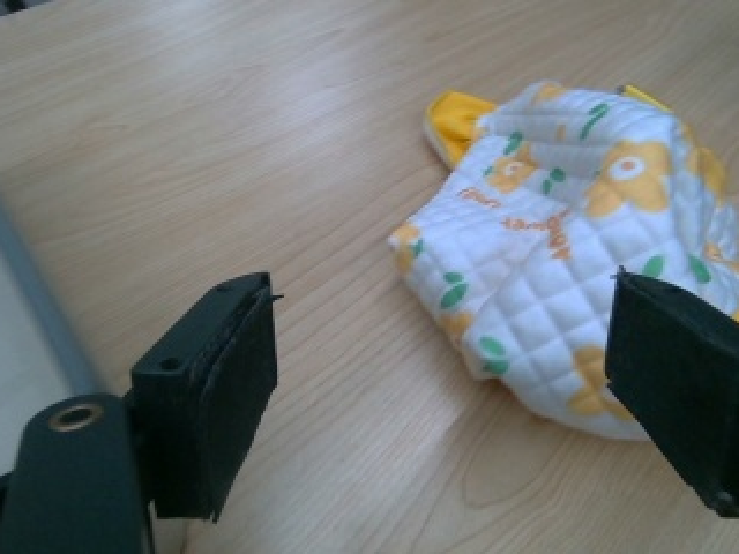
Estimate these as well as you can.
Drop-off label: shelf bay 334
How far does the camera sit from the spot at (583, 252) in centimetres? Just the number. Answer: 16.5
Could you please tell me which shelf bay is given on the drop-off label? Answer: Shelf bay 334
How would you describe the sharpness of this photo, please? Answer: Somewhat soft and slightly blurry
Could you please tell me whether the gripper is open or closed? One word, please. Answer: Open
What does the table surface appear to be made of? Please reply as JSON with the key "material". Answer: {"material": "wood or wood-effect laminate"}
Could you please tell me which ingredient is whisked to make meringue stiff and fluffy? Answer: Egg whites
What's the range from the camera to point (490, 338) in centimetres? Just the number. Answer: 17.5
